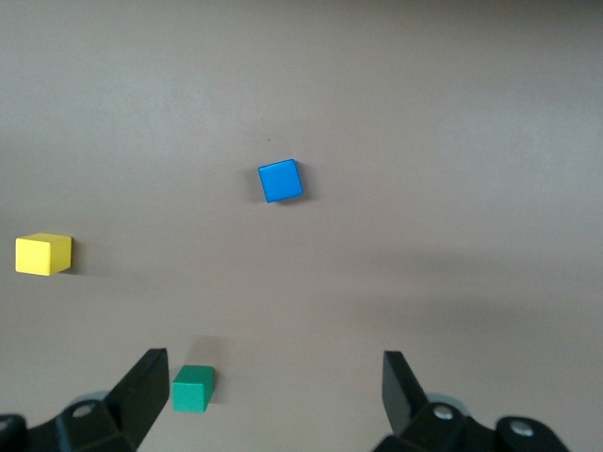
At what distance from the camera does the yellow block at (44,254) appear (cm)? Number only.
51.0
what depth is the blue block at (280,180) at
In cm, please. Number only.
48.9
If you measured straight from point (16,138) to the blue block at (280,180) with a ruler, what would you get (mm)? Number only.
404
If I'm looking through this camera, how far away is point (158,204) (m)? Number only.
0.548
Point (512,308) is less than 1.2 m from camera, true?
Yes
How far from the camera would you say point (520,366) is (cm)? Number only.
57.8
